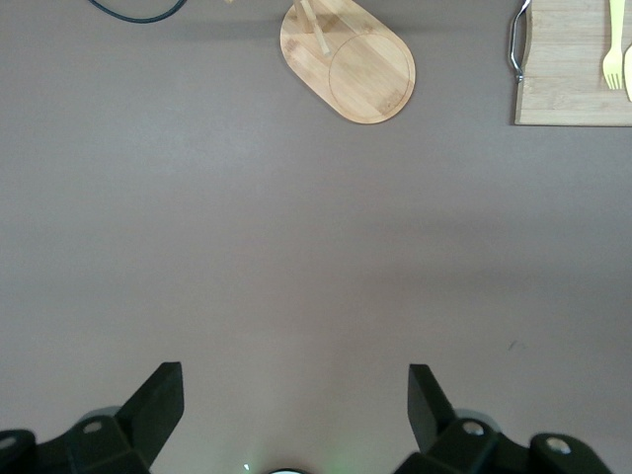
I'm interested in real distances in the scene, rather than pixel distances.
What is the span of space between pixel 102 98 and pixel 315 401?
607mm

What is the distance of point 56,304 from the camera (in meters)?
0.651

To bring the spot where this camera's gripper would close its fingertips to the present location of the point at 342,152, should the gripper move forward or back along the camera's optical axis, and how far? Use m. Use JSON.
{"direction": "forward", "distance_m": 0.430}

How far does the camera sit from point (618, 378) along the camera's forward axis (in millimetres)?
642

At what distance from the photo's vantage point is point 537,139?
0.581 metres

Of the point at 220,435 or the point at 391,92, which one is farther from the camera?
the point at 220,435

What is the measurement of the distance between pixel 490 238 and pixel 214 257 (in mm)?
446

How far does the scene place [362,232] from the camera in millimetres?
614

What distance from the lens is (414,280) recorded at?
2.050 feet

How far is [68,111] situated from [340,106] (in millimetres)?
426

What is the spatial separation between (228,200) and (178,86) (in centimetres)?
19.0

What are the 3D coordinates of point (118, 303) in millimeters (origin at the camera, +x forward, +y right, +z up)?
(647, -340, -106)

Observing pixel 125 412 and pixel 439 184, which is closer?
pixel 125 412

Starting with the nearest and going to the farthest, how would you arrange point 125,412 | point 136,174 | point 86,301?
point 125,412, point 136,174, point 86,301

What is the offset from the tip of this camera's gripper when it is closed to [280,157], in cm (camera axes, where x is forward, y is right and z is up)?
(43.4, -4.9, 19.3)

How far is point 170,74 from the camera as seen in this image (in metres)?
0.582

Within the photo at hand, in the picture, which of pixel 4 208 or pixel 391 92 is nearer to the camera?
pixel 391 92

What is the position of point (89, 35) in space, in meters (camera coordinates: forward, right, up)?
(0.575, -0.349, 0.313)

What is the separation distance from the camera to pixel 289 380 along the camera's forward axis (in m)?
0.661

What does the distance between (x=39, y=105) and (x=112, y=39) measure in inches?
6.17

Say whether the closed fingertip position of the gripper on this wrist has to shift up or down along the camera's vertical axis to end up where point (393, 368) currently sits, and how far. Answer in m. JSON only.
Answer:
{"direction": "down", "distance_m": 0.155}

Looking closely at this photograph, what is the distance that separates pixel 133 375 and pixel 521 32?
834mm

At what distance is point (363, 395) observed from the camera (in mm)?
662

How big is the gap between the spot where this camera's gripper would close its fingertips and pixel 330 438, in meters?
0.591

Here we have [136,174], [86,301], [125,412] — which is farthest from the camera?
[86,301]

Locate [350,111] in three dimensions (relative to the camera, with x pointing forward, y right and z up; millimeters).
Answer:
(574, 46, 196)

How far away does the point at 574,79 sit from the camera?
55.1 cm
